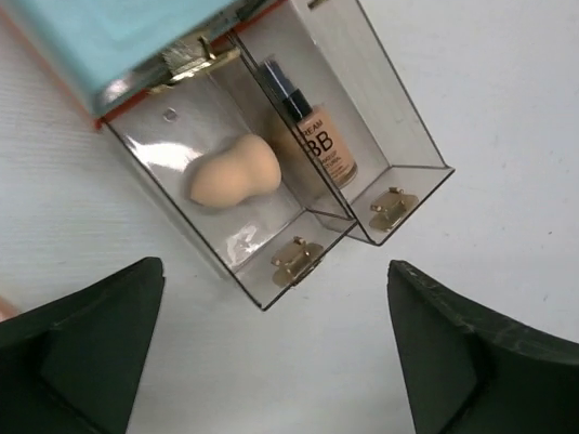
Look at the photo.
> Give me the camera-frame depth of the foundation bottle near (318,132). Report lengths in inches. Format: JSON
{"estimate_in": 10.7}
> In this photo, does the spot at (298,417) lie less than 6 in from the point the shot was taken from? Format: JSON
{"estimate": false}
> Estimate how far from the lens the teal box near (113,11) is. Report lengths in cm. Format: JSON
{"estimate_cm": 12.2}
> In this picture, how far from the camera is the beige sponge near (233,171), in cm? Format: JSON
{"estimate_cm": 26.0}
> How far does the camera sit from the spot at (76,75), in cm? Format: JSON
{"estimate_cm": 12.1}
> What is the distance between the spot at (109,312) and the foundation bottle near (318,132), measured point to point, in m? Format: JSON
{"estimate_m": 0.194}
